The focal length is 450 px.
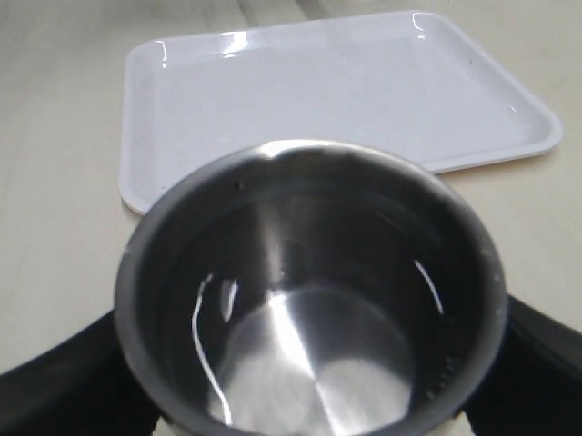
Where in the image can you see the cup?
(309, 301)

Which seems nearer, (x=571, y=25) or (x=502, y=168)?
(x=502, y=168)

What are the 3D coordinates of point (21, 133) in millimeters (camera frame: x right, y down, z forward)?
(-172, -43, 290)

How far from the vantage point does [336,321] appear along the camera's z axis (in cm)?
12.2

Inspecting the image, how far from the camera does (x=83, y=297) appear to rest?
0.20 meters

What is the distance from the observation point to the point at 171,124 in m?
0.29

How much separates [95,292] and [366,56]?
26.5cm

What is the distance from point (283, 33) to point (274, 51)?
0.068 feet

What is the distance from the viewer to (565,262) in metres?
0.22

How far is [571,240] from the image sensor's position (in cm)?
22.9

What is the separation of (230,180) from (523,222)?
0.19m

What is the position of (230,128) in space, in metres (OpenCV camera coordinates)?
(-0.039, -0.047, 0.293)

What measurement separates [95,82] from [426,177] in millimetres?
303

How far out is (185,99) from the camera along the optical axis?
31.6 centimetres

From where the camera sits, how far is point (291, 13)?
1.378 ft

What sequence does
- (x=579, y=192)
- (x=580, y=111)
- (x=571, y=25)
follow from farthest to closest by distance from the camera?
(x=571, y=25)
(x=580, y=111)
(x=579, y=192)

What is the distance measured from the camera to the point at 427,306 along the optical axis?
10.8cm

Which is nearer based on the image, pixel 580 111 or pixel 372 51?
pixel 580 111
